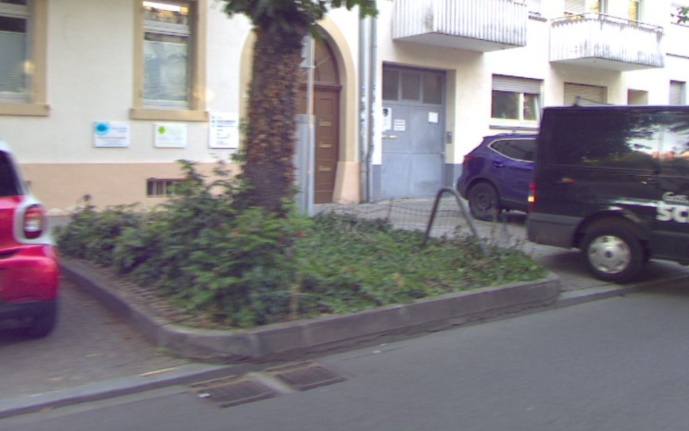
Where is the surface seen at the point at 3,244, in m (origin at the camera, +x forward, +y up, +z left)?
(4.52, -0.21, 2.43)

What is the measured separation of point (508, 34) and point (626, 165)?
8003 mm

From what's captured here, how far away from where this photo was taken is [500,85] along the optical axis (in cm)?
1726

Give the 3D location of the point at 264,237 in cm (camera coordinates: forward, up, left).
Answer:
(568, -18, 70)

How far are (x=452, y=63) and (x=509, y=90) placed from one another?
402 cm

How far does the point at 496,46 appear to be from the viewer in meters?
16.9

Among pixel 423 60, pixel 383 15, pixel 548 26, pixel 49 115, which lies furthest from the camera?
pixel 548 26

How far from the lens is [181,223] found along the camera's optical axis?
5.67m

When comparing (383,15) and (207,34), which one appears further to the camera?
(383,15)

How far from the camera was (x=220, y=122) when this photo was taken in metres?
12.0

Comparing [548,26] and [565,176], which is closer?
[565,176]

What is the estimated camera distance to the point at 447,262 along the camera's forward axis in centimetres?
719

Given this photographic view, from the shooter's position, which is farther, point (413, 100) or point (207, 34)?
point (413, 100)

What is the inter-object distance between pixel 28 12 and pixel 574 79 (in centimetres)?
1485

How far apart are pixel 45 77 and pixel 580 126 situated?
25.6 feet

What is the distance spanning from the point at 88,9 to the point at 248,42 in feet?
19.1

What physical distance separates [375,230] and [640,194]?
3073 millimetres

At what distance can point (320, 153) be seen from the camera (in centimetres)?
1399

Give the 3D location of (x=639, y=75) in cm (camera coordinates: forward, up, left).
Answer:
(2124, 419, -901)

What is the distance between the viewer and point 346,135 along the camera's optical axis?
1396 centimetres

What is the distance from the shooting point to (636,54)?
737 inches

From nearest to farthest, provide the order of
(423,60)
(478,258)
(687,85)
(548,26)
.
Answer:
(478,258), (423,60), (548,26), (687,85)

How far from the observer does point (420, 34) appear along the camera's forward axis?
14532 mm
